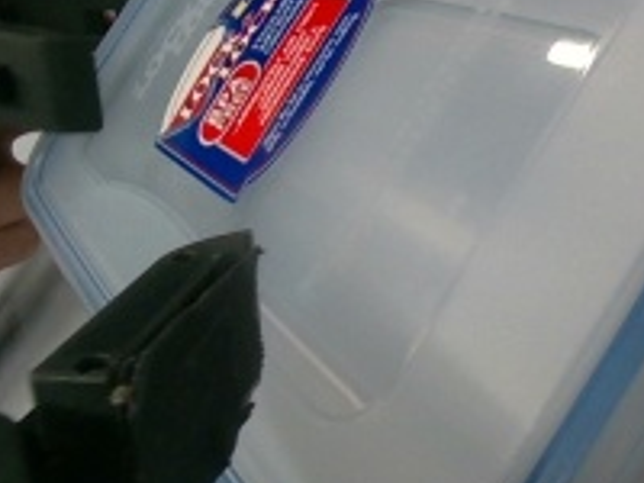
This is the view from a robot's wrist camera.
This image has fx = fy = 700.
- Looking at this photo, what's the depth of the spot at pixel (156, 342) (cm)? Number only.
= 7.5
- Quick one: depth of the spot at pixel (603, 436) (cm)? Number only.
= 7.3
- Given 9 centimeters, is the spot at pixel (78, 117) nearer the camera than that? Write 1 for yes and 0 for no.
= 0
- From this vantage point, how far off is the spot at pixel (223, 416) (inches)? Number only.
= 3.5
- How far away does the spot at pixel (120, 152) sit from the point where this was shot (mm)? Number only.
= 176
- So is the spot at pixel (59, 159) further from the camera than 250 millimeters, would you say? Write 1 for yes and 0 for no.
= 0
